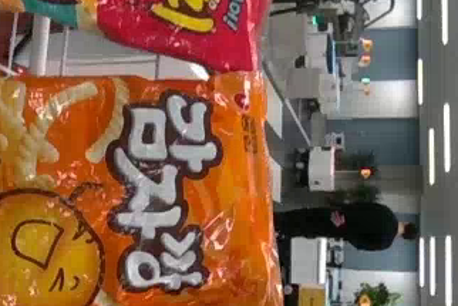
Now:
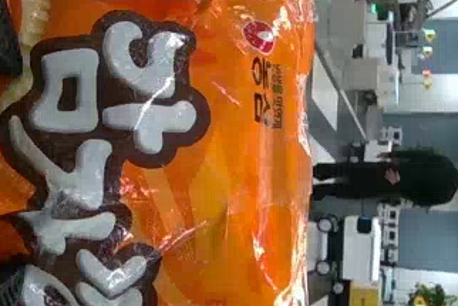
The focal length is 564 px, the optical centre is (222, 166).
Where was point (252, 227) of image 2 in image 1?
[248, 208]
